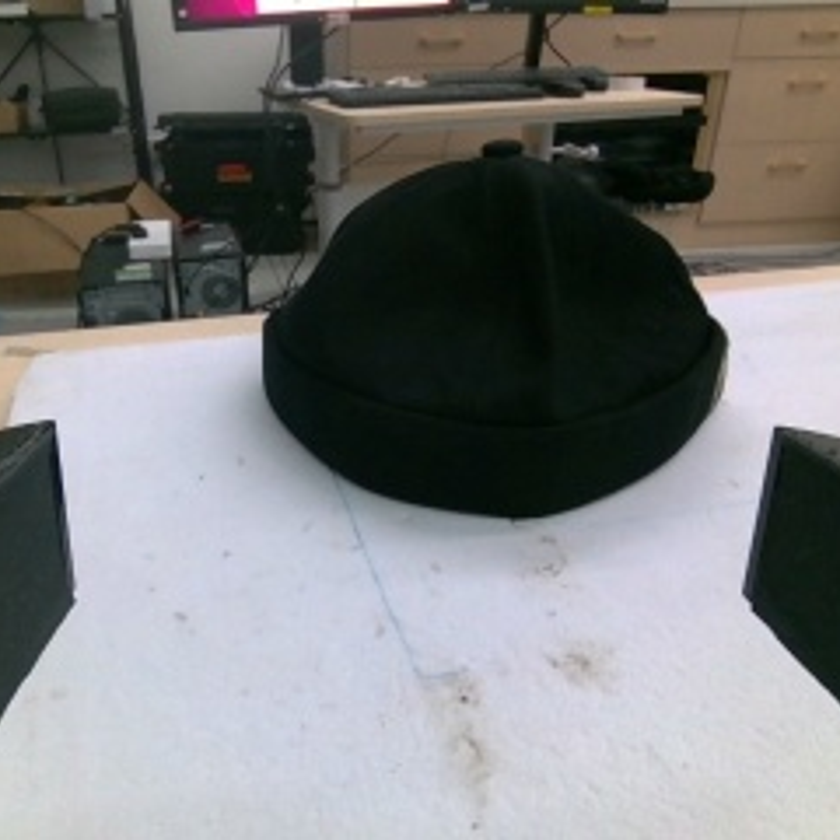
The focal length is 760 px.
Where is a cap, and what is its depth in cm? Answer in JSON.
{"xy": [491, 344], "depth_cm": 26.7}
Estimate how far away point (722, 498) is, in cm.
27.3
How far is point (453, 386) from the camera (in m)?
0.261
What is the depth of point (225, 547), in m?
0.255
